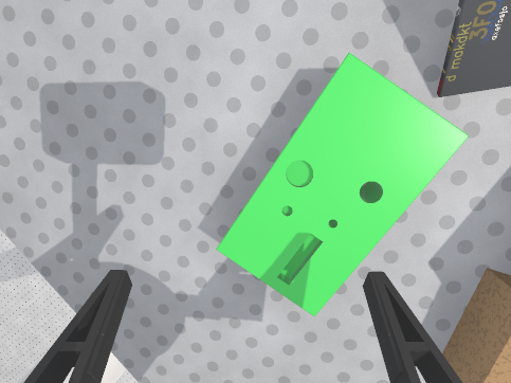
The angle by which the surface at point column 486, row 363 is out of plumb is 0°.
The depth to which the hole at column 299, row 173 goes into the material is 4 mm.
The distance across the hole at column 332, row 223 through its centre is 4 mm.
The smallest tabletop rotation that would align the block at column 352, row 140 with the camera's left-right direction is 57°.
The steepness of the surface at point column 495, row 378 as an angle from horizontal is 0°.
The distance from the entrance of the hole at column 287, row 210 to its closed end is 4 mm.
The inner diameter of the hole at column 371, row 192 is 11 mm.
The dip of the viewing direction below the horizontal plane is 75°.
